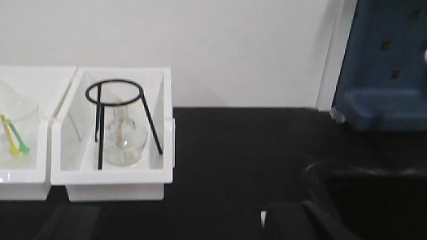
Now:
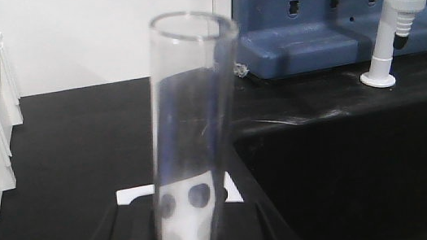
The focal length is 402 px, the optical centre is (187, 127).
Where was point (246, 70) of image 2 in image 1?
[344, 118]
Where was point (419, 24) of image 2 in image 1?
out of view
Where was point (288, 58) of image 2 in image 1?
[381, 118]
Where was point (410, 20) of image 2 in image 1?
out of view
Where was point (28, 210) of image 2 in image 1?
[181, 198]
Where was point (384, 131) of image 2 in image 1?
out of view
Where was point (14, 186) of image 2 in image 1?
[171, 180]
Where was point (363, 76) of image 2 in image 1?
out of view
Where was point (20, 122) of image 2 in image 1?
hidden
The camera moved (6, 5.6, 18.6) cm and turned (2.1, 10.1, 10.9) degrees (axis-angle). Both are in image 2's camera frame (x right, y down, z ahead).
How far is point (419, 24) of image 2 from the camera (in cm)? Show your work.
Match in image 1: out of view, so can't triangulate
Depth by eye ≈ 61.0 cm
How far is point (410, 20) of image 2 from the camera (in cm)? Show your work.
Match in image 1: out of view, so can't triangulate
Depth by eye ≈ 34.6 cm
